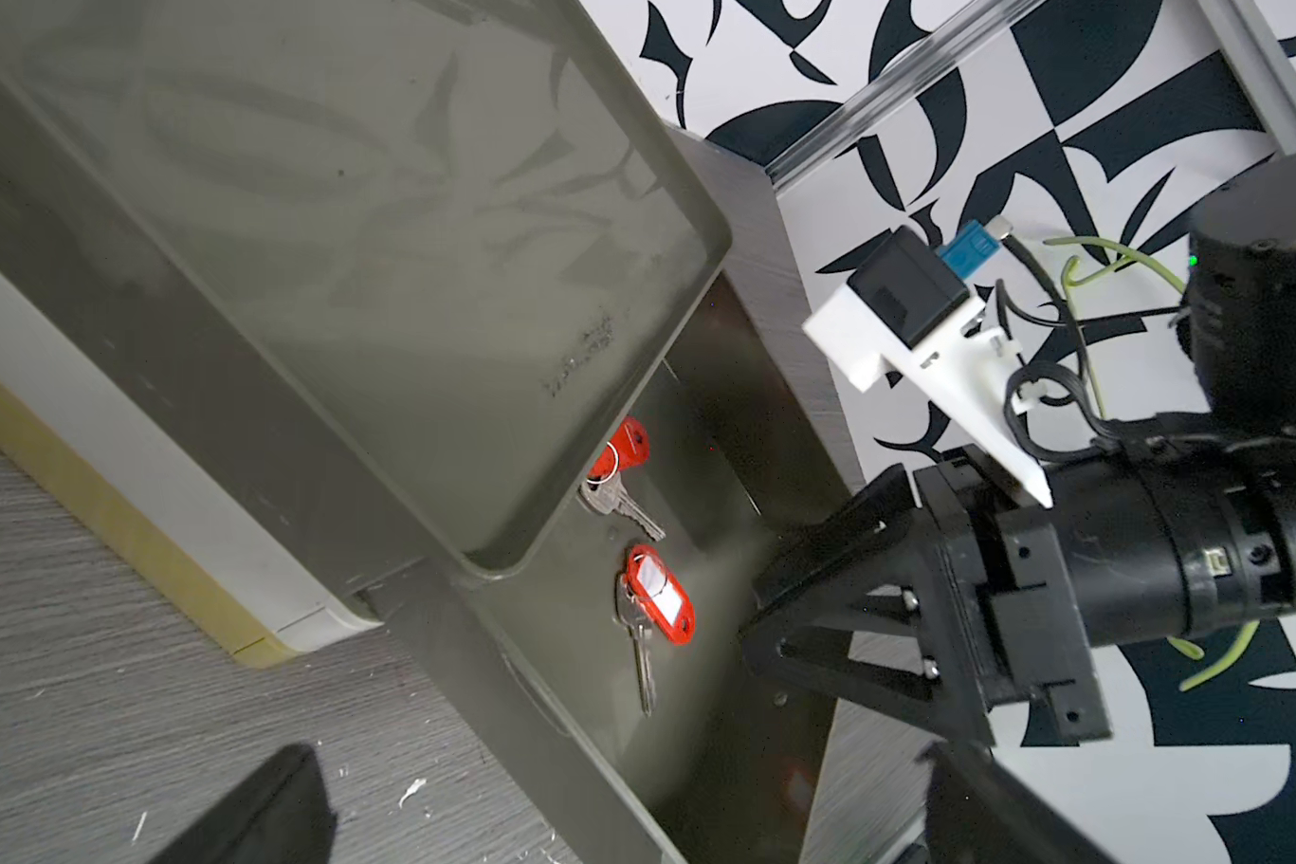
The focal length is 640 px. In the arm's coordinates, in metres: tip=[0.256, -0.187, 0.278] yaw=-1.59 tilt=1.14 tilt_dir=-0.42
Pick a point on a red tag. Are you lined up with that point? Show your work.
Red tag: at (651, 582)
Where the gripper would land if lowered straight down: (440, 790)
Error right in the image ≈ 0.115 m
Error up in the image ≈ 0.076 m
Image right, in the arm's axes = (cos(yaw), sin(yaw)) = (cos(-1.59), sin(-1.59)) = (-0.019, -1.000)
Image up, in the arm's axes = (-sin(yaw), cos(yaw)) = (1.000, -0.019)
Move = error right × image right + error up × image up = 0.115 × (-0.019, -1.000) + 0.076 × (1.000, -0.019) = (0.074, -0.116) m
Target = tip + move = (0.256, -0.187) + (0.074, -0.116) = (0.330, -0.303) m
Length of the move = √(0.074² + (-0.116)²) = 0.138 m
Lined up (within 0.02 m)? 0.138 ≥ 0.02, so no
